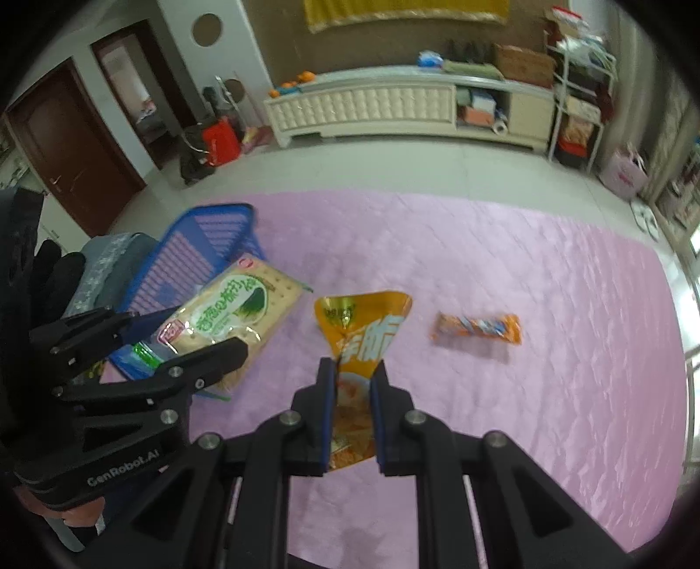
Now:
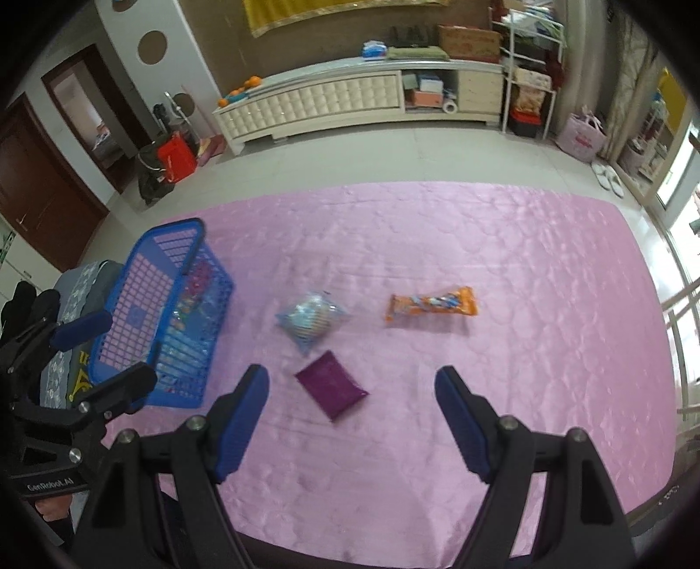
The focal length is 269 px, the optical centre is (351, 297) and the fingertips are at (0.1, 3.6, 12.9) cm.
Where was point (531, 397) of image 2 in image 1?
[557, 432]
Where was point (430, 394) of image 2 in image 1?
[464, 418]
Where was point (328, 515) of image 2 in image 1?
[339, 526]
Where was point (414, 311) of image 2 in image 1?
[461, 333]
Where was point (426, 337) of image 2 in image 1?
[467, 360]
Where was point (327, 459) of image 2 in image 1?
[349, 471]
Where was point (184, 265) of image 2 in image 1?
[227, 249]
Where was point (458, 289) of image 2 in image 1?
[505, 316]
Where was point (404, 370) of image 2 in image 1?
[442, 390]
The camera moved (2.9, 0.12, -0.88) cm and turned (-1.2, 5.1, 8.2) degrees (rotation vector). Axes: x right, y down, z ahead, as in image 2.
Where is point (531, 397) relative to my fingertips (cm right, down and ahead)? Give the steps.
Match in image 1: (557, 432)
Lens distortion: too large to triangulate
Estimated depth ≈ 24.4 cm
Right of the camera ≈ 21.0 cm
Down from the camera ≈ 11.7 cm
Offset = (right, down, depth) − fingertips = (21.0, 11.7, 24.4) − (0.1, 3.6, 12.9) = (20.9, 8.1, 11.5) cm
Would the fingertips close on that exact spot? no
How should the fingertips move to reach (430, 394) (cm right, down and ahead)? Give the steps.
Match in image 1: (464, 418)
Lens distortion: too large to triangulate
Estimated depth ≈ 27.6 cm
Right of the camera ≈ 8.8 cm
Down from the camera ≈ 10.8 cm
Offset = (right, down, depth) − fingertips = (8.8, 10.8, 27.6) − (0.1, 3.6, 12.9) = (8.7, 7.2, 14.7) cm
Would the fingertips close on that exact spot? no
